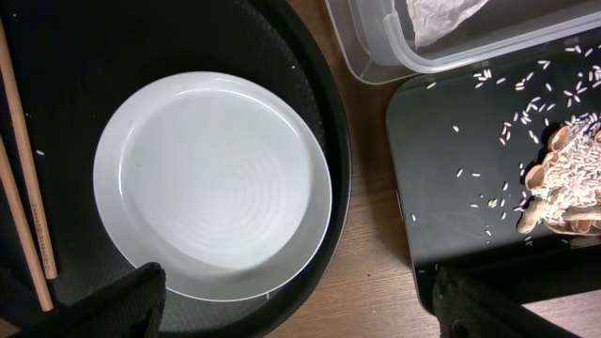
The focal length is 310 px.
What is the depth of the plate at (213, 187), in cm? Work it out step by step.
True size ≈ 18.5 cm
Edges: (112, 118), (314, 253)
Apparent size = √((314 − 112)² + (253 − 118)²) = 243 px
Depth = focal length × true size ÷ apparent size = 310 × 18.5 ÷ 243 = 23.6 cm
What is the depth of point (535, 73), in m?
0.227
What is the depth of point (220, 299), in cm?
26.1
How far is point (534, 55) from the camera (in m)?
0.224
